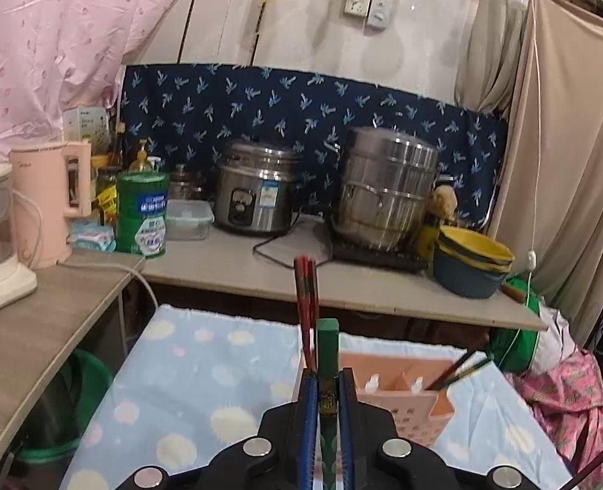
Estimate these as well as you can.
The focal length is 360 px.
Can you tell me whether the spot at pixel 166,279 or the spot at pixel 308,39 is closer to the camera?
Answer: For the spot at pixel 166,279 versus the spot at pixel 308,39, closer to the camera is the spot at pixel 166,279.
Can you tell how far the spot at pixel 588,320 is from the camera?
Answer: The spot at pixel 588,320 appears at a camera distance of 41.4 inches.
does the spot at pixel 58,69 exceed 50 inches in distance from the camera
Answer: no
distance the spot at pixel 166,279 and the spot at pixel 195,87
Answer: The spot at pixel 166,279 and the spot at pixel 195,87 sit about 30.1 inches from each other.
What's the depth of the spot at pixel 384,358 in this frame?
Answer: The spot at pixel 384,358 has a depth from the camera of 14.6 inches.
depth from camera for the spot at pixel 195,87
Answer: Looking through the camera, the spot at pixel 195,87 is about 45.0 inches away.
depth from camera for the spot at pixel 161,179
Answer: From the lens, the spot at pixel 161,179 is about 29.1 inches away.
